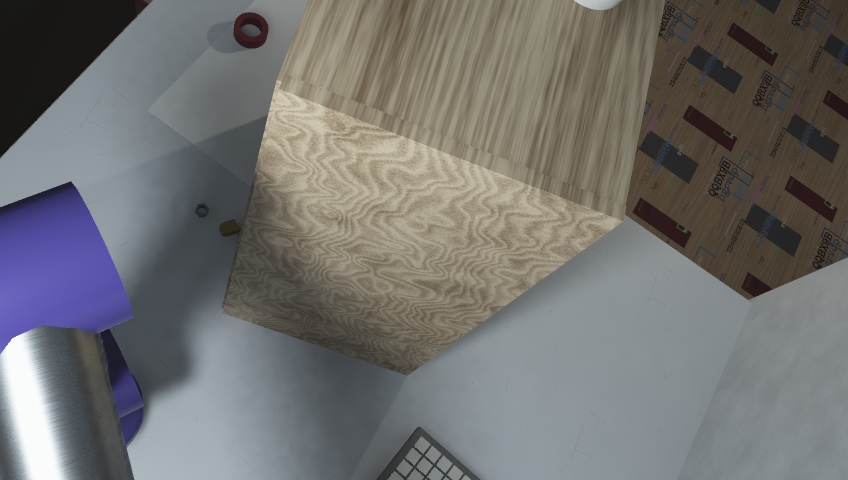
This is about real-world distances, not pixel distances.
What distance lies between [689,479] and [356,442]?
1.521ft

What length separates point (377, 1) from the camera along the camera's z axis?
0.630 meters

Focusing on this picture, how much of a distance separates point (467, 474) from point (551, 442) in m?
0.136

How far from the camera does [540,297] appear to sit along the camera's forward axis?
4.173ft

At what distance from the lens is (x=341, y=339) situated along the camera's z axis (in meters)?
1.103

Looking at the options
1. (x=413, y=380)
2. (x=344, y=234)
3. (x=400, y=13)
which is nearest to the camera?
(x=400, y=13)

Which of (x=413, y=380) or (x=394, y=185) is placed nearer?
(x=394, y=185)

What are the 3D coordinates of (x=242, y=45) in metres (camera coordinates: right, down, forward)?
(-0.263, -0.282, 1.270)

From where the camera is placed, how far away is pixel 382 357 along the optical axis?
1.129 m

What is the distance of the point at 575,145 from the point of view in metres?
0.637

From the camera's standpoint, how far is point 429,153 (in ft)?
2.005

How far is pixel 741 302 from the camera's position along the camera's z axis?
1.364m

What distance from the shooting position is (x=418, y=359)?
1093mm

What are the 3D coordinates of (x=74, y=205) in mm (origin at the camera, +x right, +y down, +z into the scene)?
(-210, -21, 526)

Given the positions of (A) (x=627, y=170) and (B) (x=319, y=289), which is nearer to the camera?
(A) (x=627, y=170)

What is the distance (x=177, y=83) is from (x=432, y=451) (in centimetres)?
61.5

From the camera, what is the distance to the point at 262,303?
1.051 meters

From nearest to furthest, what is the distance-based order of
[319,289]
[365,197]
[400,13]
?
1. [400,13]
2. [365,197]
3. [319,289]

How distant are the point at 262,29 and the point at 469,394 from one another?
60.0cm

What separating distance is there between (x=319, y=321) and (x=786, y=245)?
167.0cm

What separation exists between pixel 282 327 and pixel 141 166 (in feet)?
0.960

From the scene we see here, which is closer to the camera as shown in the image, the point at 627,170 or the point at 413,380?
the point at 627,170

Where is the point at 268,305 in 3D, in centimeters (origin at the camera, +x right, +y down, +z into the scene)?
(-18.7, 7.9, 105.2)
